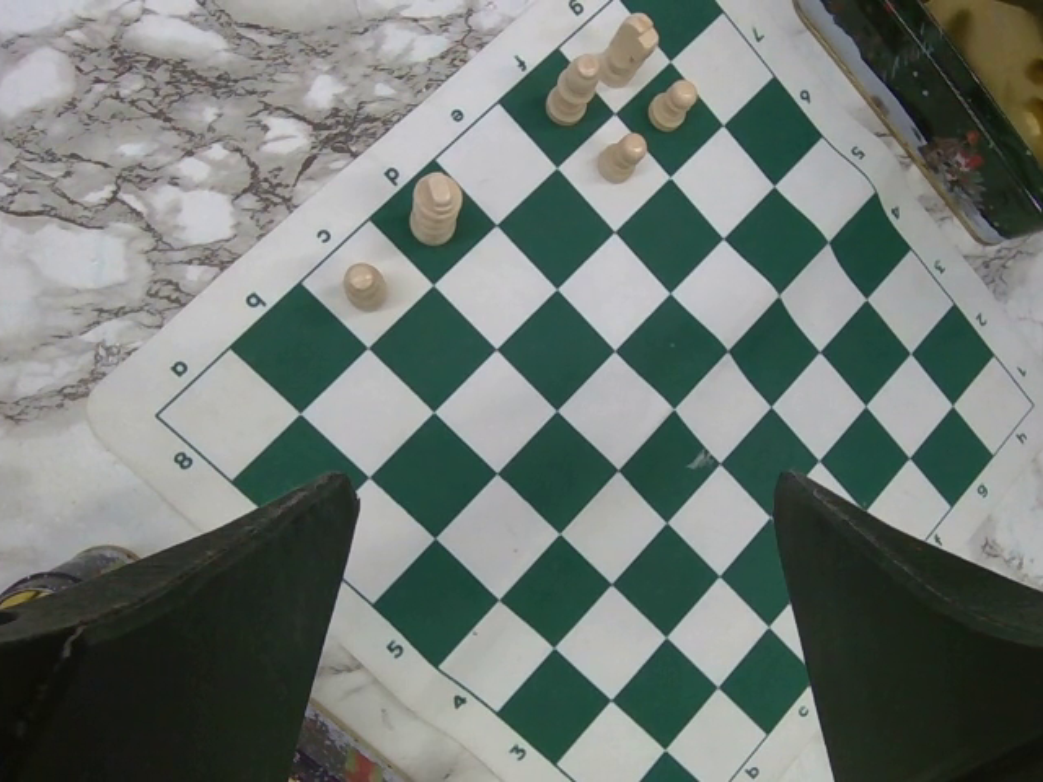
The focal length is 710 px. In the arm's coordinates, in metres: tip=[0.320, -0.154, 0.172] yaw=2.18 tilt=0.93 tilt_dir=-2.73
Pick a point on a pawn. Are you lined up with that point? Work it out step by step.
Pawn: at (668, 106)
Spot straight below the gripper: (480, 456)
Gap right in the picture ≈ 0.078 m
Gap up in the picture ≈ 0.150 m
Picture right, in the arm's axes = (cos(yaw), sin(yaw)) = (cos(2.18), sin(2.18)) = (-0.572, 0.820)
Picture up, in the arm's axes = (-sin(yaw), cos(yaw)) = (-0.820, -0.572)
Move = gap right * picture right + gap up * picture up = 0.078 * (-0.572, 0.820) + 0.150 * (-0.820, -0.572) = (-0.168, -0.022) m
New position = tip + move = (0.320, -0.154) + (-0.168, -0.022) = (0.152, -0.176) m
Length of the move = sqrt((-0.168)^2 + (-0.022)^2) = 0.169 m
Lined up (within 0.02 m)? 0.169 >= 0.02, so no
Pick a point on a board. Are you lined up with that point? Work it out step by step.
Board: at (703, 326)
Spot straight below the gripper: (480, 456)
Gap right in the picture ≈ 0.100 m
Gap up in the picture ≈ 0.058 m
Picture right, in the arm's axes = (cos(yaw), sin(yaw)) = (cos(2.18), sin(2.18)) = (-0.572, 0.820)
Picture up, in the arm's axes = (-sin(yaw), cos(yaw)) = (-0.820, -0.572)
Move = gap right * picture right + gap up * picture up = 0.100 * (-0.572, 0.820) + 0.058 * (-0.820, -0.572) = (-0.105, 0.049) m
New position = tip + move = (0.320, -0.154) + (-0.105, 0.049) = (0.215, -0.105) m
Length of the move = sqrt((-0.105)^2 + 0.049^2) = 0.116 m
Lined up (within 0.02 m)? 0.116 >= 0.02, so no
